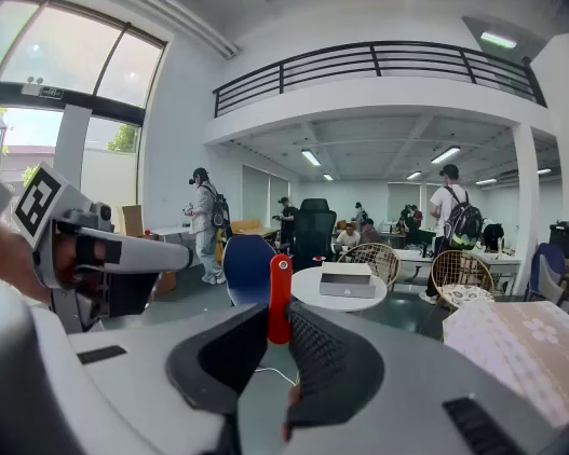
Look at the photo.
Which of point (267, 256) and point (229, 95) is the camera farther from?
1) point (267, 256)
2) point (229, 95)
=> 2)
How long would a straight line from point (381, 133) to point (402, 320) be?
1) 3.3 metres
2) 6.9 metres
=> 1)
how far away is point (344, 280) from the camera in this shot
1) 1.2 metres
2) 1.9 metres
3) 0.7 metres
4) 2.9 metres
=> 3)
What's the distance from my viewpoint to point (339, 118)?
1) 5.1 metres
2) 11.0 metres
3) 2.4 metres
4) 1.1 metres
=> 3)
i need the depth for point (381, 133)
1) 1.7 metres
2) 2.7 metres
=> 2)
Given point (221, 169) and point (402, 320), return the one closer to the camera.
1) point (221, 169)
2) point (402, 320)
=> 2)
